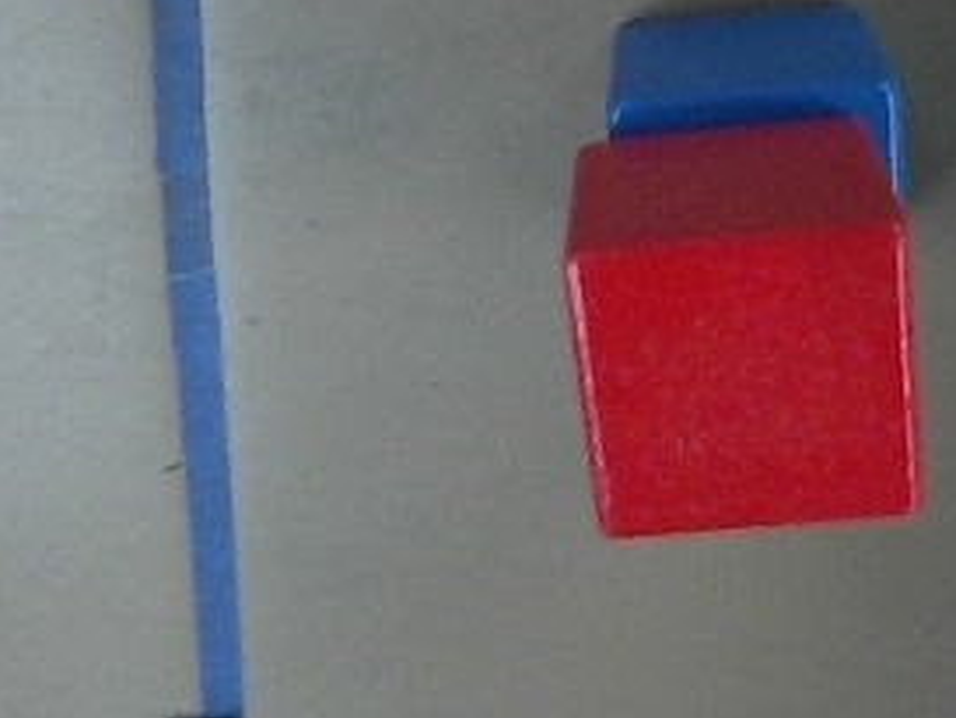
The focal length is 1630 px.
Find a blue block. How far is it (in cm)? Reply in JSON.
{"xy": [810, 61], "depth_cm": 28.4}
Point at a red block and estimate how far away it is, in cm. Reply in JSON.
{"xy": [733, 253], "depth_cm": 23.1}
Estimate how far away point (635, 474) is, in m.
0.241
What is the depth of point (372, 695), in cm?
37.0
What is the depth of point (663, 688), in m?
0.369
